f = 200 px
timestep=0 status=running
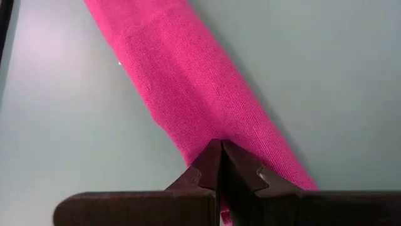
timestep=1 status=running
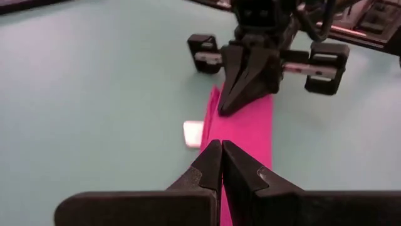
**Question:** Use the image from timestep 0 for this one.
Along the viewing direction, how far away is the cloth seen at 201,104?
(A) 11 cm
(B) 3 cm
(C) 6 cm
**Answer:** (A)

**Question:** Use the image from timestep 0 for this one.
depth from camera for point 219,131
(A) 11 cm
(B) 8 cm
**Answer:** (A)

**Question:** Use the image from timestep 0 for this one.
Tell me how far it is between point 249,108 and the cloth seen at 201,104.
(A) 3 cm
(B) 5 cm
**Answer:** (A)

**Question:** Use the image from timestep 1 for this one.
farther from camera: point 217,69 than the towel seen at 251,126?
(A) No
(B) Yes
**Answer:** (B)

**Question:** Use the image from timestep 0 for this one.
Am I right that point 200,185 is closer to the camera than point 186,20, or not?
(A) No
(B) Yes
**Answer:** (B)

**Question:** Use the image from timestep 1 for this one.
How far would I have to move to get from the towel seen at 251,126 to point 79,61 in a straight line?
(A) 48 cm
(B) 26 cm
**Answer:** (B)

